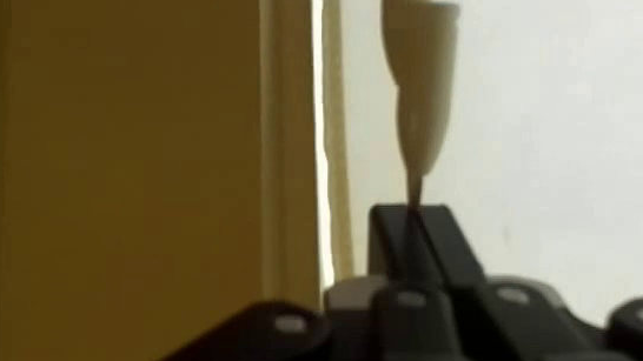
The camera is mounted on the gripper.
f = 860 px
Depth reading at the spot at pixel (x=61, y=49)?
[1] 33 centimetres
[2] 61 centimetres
1
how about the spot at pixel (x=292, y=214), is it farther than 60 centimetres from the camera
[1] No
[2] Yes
1
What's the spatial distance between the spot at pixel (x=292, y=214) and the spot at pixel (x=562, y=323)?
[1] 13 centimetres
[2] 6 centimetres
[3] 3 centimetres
1
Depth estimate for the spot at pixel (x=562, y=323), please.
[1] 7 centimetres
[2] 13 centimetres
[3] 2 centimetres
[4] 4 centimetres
2
